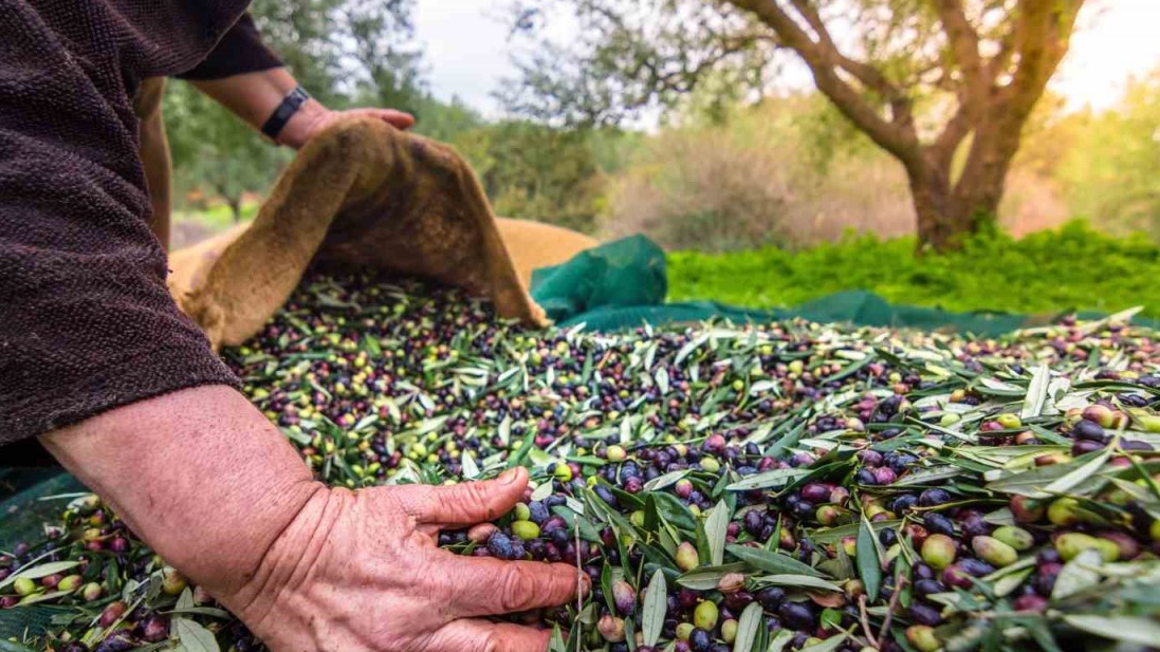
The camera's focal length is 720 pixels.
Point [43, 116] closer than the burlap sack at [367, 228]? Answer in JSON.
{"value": true}
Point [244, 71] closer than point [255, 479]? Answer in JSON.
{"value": false}
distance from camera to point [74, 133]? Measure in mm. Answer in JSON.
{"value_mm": 640}
